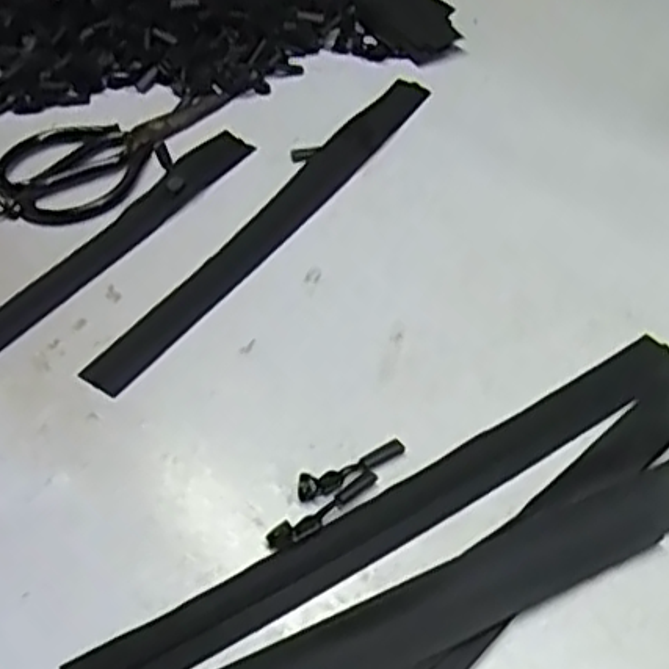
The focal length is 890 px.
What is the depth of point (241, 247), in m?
0.593
